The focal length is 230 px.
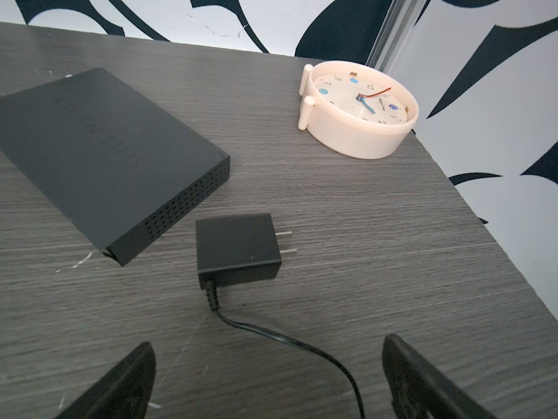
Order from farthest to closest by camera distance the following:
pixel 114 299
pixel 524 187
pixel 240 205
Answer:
pixel 524 187
pixel 240 205
pixel 114 299

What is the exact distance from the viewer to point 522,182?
0.872ft

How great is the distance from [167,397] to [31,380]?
0.064m

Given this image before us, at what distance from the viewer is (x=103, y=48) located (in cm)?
28.8

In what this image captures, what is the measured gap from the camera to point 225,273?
131 mm

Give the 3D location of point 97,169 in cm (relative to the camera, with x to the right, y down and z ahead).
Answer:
(-12.0, -2.5, 15.1)

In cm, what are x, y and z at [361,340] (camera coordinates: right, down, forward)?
(5.1, 7.7, 14.7)

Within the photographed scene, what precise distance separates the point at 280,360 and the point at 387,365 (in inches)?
2.40

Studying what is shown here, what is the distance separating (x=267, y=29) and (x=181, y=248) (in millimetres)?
375

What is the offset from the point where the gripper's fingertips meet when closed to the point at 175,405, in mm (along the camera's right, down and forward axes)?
(-46, 39, 18)

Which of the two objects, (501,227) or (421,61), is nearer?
(501,227)

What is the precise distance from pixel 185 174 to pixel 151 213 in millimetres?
35

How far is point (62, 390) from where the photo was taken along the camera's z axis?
106 mm

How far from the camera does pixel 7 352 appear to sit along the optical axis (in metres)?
0.110

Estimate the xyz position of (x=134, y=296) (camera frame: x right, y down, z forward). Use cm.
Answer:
(-8.6, 4.8, 13.5)

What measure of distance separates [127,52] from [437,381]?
1.318ft

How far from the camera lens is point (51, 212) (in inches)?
6.07

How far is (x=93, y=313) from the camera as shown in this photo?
4.98 inches

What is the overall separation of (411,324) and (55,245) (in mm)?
236

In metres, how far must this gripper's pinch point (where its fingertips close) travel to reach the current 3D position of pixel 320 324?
0.064

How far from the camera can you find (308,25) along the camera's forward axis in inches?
15.48

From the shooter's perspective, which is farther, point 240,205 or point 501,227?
point 501,227

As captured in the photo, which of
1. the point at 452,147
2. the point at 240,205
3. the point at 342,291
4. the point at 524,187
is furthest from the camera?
the point at 452,147

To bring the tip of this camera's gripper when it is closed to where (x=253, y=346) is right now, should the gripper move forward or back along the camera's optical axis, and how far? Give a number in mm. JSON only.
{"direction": "forward", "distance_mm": 40}

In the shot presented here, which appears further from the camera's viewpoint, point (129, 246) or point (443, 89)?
point (443, 89)

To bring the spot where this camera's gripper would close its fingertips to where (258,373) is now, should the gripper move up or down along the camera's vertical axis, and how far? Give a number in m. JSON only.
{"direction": "down", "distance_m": 0.032}

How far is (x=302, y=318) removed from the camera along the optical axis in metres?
0.147
